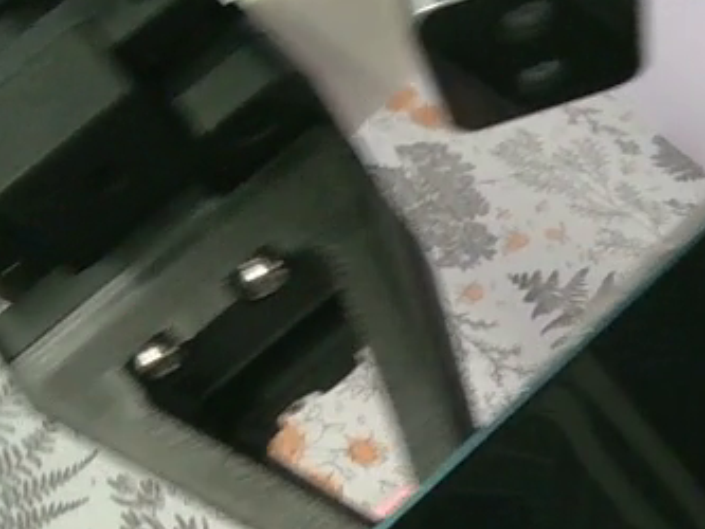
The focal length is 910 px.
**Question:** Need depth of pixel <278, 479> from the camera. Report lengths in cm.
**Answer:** About 14.9cm.

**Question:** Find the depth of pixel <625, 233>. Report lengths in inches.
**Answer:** I'd say 23.8in.

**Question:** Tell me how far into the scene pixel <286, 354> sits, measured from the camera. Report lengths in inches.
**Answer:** Maybe 6.9in.

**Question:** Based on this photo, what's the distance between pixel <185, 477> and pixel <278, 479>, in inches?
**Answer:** The distance is about 0.6in.

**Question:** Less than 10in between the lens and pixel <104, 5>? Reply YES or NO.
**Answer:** YES

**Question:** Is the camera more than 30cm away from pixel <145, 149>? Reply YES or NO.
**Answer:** NO

